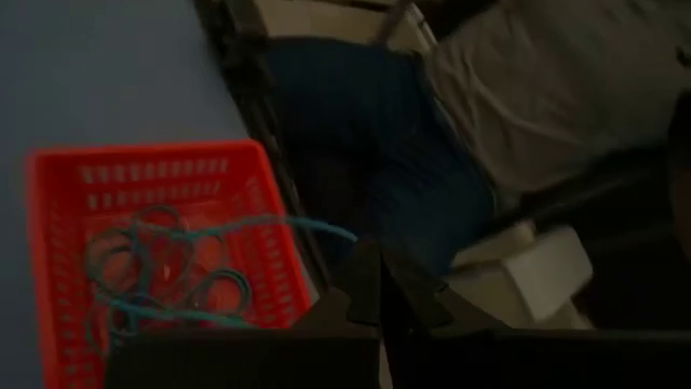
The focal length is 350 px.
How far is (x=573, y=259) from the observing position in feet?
1.892

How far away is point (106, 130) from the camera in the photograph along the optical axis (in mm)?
231

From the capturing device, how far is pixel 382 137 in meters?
0.640

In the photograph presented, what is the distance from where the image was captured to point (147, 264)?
8.20 inches

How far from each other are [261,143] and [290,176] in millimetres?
37

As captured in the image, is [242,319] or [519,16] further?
[519,16]

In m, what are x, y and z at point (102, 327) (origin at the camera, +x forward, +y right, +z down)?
(0.187, -0.133, 0.070)

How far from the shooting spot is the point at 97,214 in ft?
0.681

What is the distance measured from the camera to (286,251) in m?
0.207

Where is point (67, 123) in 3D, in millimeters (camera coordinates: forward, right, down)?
(220, -179, -47)

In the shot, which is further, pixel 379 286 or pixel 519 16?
pixel 519 16

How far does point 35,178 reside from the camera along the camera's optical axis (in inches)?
6.15

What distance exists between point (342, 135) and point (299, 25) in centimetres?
117.5

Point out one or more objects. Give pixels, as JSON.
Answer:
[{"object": "teal rubber band", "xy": [348, 231]}, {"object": "thin teal strand", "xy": [313, 225]}]

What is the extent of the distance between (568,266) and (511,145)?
21.8cm

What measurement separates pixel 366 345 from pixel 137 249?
8.48 inches

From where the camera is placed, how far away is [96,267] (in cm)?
19.6

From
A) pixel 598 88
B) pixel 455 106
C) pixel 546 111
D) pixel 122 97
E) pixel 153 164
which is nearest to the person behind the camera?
pixel 153 164
